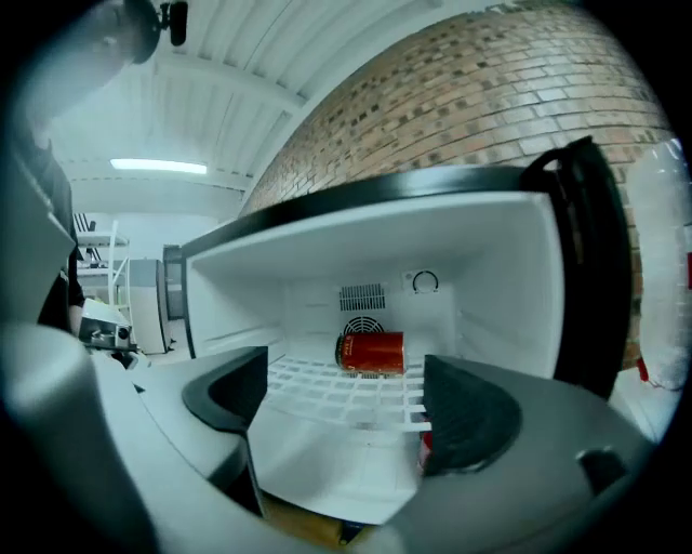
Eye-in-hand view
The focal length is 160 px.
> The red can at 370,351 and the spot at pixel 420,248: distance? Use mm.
166 mm
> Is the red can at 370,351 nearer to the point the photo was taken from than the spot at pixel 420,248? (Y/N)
N
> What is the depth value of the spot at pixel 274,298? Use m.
0.339 m
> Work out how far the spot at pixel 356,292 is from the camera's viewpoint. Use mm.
329 mm
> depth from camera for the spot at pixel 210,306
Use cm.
20.0 cm
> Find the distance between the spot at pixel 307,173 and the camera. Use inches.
39.4 in
